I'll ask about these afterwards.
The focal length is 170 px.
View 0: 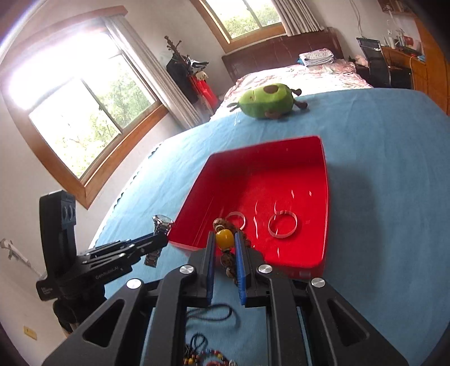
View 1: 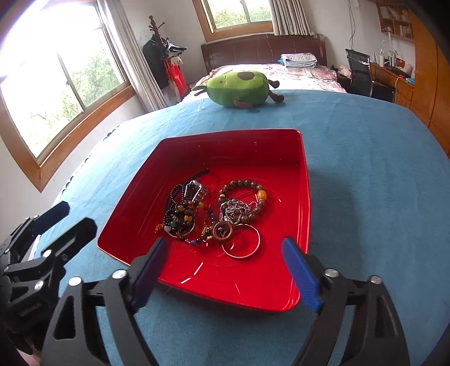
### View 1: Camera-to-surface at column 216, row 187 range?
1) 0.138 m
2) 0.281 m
2

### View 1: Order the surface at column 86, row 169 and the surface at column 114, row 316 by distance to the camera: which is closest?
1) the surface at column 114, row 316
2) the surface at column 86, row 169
1

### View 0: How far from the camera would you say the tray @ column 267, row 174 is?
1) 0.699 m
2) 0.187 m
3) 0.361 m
3

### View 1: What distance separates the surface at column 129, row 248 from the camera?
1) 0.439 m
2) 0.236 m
2

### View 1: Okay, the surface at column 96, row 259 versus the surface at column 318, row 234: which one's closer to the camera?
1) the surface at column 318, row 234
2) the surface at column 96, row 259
1

